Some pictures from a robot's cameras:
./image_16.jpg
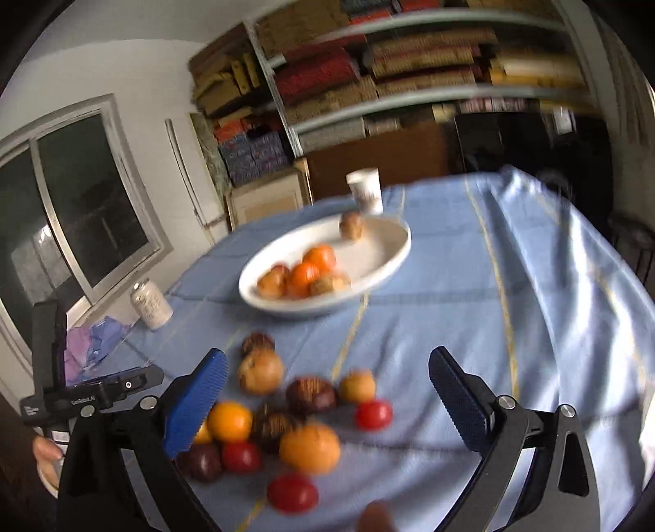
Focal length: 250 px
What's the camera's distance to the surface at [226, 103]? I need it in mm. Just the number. 1310
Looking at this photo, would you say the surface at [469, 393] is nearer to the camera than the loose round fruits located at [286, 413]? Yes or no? yes
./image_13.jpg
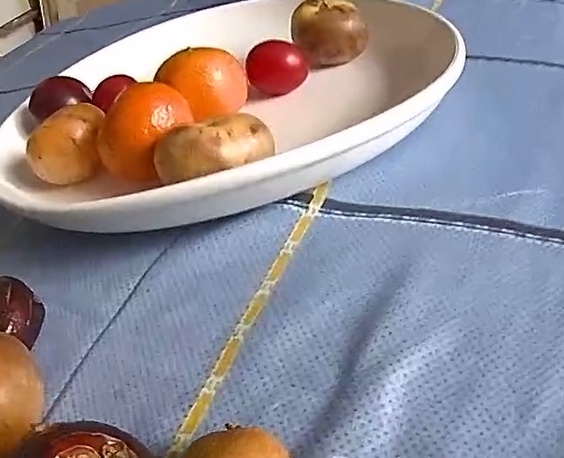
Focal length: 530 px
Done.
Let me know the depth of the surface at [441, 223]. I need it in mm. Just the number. 188
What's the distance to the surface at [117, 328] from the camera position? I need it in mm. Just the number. 179
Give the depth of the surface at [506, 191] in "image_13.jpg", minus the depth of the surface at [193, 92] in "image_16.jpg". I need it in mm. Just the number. -1085
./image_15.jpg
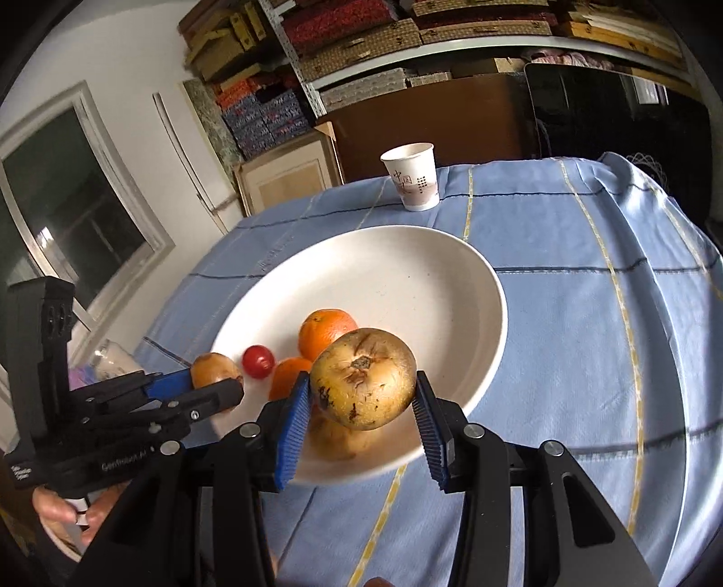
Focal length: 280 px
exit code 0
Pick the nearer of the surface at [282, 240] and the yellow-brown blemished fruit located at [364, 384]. yellow-brown blemished fruit located at [364, 384]
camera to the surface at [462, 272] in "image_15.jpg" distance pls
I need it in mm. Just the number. 221
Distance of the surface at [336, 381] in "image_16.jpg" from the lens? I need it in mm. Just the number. 211
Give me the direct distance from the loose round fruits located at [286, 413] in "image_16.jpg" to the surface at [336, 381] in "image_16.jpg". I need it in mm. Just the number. 56
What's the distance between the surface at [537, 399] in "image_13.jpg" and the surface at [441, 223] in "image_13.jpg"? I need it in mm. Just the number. 79
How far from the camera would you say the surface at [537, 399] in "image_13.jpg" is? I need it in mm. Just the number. 126
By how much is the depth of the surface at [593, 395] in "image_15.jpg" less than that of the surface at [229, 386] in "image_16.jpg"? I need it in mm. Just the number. 110
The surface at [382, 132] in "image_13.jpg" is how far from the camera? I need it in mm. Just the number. 180
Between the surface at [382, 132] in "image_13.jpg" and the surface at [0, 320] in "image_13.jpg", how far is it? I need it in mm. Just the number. 151
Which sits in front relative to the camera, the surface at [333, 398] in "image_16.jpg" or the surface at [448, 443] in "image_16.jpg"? surface at [448, 443] in "image_16.jpg"
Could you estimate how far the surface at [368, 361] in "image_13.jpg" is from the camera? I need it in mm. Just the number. 147
